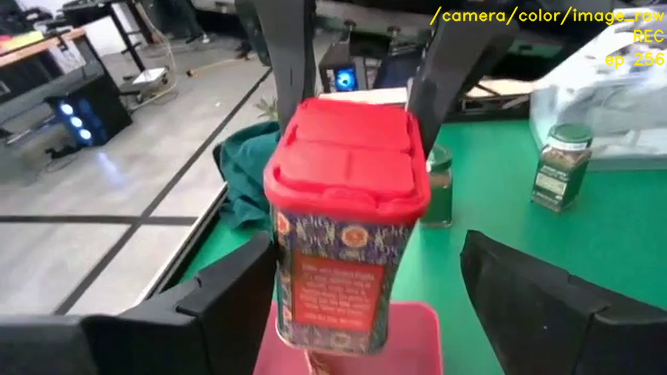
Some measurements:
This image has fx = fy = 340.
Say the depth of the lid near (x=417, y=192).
About 0.09 m from the camera.

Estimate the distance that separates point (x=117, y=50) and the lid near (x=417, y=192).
It comes to 5.52 m.

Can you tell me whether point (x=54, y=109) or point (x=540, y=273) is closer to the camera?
That would be point (x=540, y=273).

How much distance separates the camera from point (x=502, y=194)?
Maybe 0.49 m.

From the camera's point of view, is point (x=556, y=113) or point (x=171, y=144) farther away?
Point (x=171, y=144) is further away.

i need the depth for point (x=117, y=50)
Around 4.41 m.

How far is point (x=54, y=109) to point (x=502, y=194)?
Just about 3.74 m.

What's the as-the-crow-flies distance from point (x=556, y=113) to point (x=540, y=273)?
Just about 0.49 m.

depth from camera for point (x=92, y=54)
Depth: 3.29 m.

